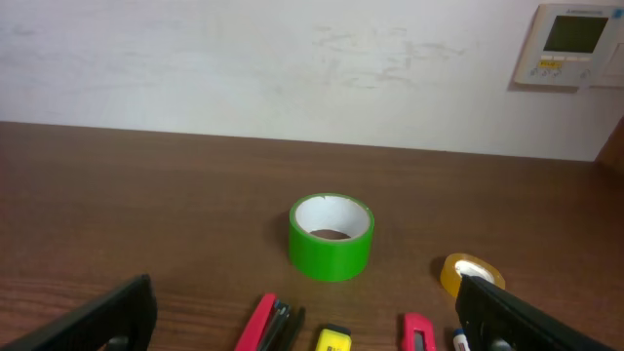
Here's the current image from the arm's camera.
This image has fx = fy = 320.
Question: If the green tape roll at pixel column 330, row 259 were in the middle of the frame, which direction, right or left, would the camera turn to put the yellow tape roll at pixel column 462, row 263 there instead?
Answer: Right

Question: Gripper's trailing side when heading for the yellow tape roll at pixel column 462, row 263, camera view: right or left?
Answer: Left

